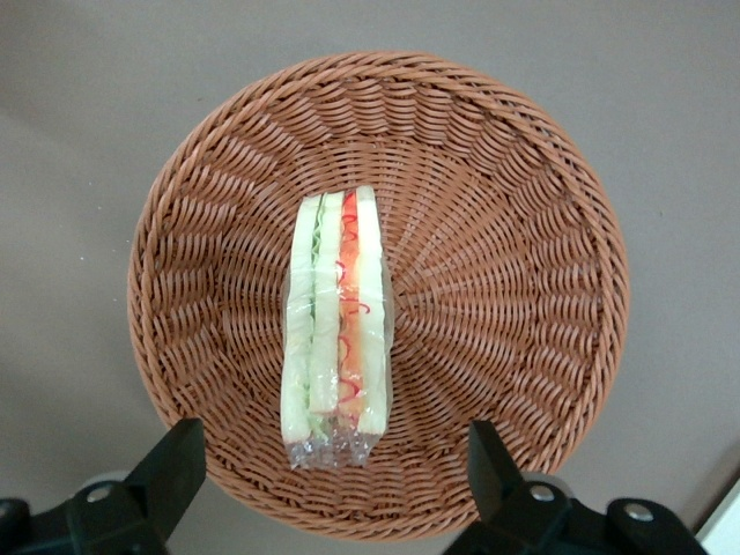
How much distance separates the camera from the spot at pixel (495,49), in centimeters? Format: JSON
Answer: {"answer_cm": 29.0}
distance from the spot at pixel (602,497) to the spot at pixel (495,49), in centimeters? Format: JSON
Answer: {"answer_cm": 33.1}
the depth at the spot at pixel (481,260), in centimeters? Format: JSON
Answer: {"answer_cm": 29.2}
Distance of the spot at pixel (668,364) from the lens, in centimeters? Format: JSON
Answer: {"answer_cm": 31.9}
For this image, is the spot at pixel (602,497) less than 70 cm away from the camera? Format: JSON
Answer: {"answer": true}
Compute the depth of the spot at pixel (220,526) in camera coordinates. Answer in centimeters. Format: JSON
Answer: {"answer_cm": 34.7}
